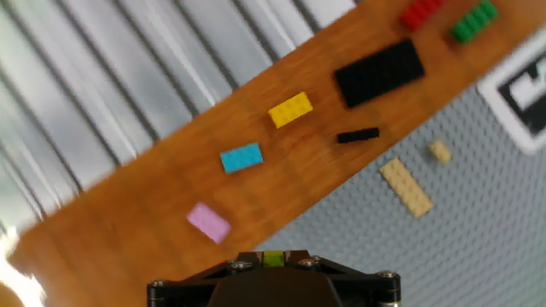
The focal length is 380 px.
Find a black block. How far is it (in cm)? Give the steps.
Location: (391, 67)
Edge pixels: (341, 90), (417, 56)
Apparent span = √((417 − 341)² + (90 − 56)²) = 83 px
Physical span ≈ 6.4 cm
Depth = focal length × physical span / apparent span = 380 × 6.4 / 83 = 29.3 cm
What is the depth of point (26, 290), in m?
0.337
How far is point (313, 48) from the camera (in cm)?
31.0
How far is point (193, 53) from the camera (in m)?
0.318
